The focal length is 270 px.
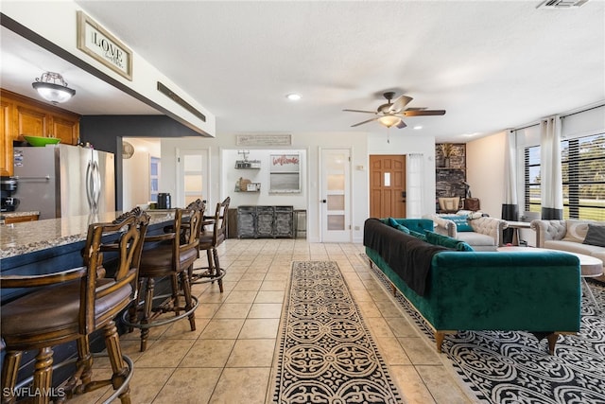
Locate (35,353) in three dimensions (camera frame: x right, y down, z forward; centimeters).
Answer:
(-148, 84, 150)

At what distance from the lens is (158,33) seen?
7.36ft

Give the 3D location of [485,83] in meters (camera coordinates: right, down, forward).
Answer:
(2.27, -1.47, 3.36)

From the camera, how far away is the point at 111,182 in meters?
4.37

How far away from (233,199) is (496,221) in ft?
18.8

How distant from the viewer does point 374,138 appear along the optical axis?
6691 mm

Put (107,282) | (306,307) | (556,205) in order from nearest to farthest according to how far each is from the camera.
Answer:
(107,282), (306,307), (556,205)

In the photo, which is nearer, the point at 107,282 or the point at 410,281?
the point at 107,282

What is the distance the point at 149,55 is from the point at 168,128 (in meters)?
2.05

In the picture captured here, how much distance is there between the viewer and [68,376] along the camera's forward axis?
1690 millimetres

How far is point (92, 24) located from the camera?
6.54ft

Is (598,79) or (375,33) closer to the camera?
(375,33)

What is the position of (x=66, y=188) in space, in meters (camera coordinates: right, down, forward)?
(-3.21, -0.18, 3.68)

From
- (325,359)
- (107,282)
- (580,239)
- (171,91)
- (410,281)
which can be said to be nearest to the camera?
(107,282)

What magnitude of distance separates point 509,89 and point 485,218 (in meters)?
2.02

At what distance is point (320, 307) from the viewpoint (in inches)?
105

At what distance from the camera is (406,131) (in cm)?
605

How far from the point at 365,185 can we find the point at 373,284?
3.16 m

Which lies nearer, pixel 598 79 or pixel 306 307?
pixel 306 307

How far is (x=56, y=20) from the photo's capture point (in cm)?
173

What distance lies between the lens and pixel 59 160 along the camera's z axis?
142 inches

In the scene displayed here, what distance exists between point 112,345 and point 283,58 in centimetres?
262

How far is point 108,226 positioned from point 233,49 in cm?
208
